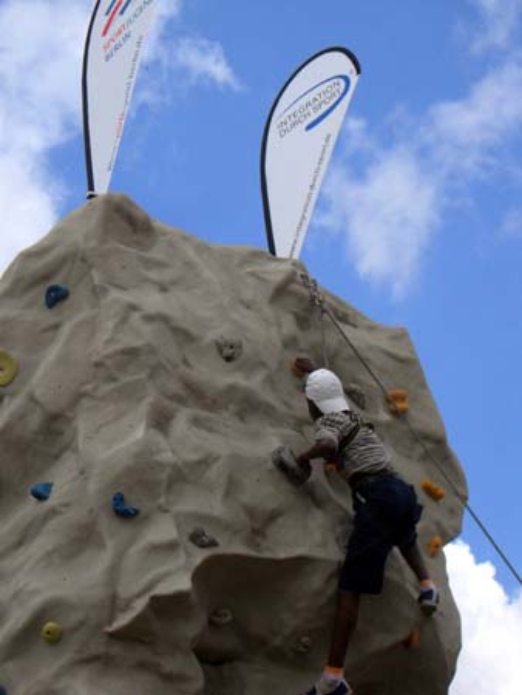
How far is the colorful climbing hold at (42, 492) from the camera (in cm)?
758.9
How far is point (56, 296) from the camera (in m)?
8.13
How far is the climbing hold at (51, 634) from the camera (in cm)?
724.9
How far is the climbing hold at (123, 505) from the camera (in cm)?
754.5
